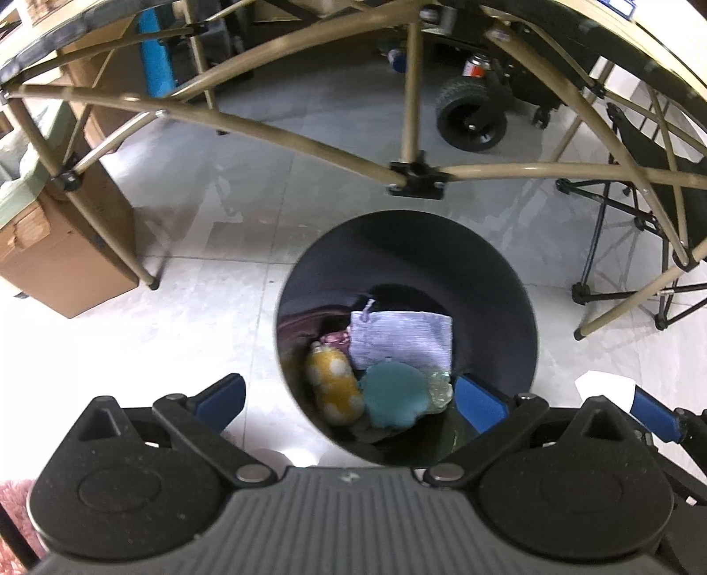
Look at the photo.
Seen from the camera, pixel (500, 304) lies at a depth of 12 inches.
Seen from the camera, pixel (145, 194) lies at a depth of 25 inches.
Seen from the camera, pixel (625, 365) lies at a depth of 21 inches.
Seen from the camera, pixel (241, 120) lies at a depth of 8 inches.
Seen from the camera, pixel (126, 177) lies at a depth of 26 inches.
